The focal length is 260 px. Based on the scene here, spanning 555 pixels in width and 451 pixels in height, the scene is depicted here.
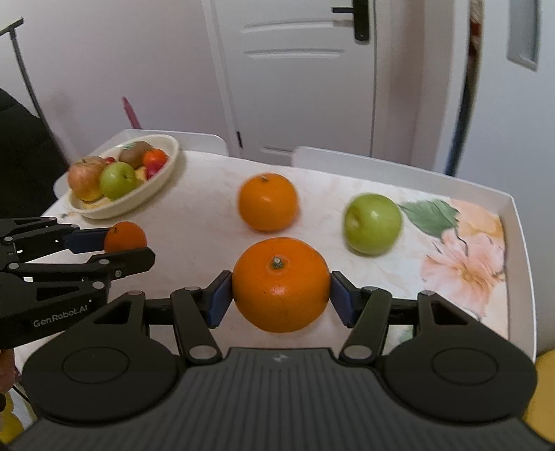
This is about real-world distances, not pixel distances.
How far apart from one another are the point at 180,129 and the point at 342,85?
2.475 feet

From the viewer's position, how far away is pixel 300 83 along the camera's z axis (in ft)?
3.443

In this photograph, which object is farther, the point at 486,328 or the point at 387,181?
the point at 387,181

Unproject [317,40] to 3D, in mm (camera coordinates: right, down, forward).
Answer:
(163, -758, 872)

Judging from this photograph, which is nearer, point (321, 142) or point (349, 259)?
point (349, 259)

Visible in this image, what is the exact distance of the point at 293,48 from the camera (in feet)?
3.080

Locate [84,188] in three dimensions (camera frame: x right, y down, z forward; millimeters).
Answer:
(-272, -50, 294)

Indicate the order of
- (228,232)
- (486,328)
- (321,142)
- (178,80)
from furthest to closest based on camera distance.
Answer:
(321,142)
(178,80)
(228,232)
(486,328)

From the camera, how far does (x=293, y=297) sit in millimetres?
110

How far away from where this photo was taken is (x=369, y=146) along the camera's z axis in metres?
1.109

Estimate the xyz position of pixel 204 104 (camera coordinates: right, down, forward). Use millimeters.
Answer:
(-368, -609, 1187)

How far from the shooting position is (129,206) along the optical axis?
11.44 inches

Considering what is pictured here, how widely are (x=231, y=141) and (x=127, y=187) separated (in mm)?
1238

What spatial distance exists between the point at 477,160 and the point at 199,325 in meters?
0.355

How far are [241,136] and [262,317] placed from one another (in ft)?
4.663

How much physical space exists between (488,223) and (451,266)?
8.1 centimetres

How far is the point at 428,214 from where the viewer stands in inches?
9.42

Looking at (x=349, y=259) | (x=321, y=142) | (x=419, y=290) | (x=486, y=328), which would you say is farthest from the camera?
(x=321, y=142)

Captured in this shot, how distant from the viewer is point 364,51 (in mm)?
823

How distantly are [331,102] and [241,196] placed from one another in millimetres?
994

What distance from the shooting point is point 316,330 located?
0.583 ft

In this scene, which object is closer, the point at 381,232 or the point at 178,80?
the point at 381,232

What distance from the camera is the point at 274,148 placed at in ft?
4.509
